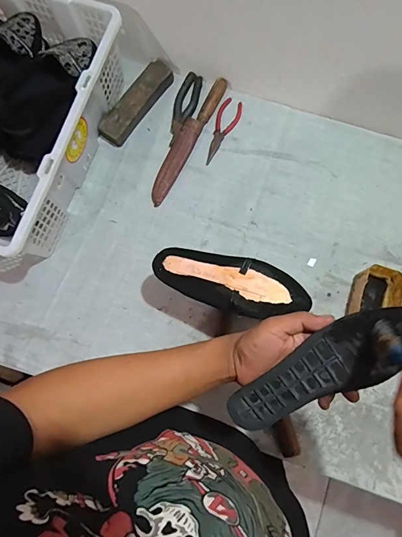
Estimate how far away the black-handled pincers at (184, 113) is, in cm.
77.7
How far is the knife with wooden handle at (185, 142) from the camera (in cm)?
76.0
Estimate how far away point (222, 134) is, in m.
0.768
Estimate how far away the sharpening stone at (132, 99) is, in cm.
76.4
